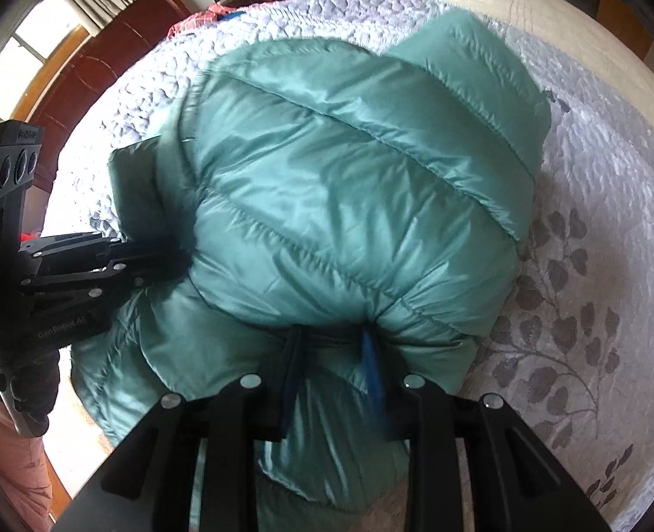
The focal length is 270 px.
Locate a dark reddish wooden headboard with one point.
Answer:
(94, 84)

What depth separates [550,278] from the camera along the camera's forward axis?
15.9 centimetres

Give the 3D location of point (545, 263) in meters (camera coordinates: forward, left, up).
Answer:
(0.163, -0.180, 0.002)

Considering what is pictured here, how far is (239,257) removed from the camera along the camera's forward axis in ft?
0.384

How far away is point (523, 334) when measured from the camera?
0.157 metres

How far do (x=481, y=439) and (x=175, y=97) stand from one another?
431mm

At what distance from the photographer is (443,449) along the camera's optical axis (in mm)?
50

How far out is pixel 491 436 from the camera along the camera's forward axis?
0.051 metres

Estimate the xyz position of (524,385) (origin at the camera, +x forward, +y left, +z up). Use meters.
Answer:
(0.147, -0.153, -0.093)

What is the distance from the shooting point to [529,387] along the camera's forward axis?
14.5 cm

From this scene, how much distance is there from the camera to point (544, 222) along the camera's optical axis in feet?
0.549

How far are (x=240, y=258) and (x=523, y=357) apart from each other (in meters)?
0.208

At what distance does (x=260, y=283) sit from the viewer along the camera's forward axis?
0.116 meters
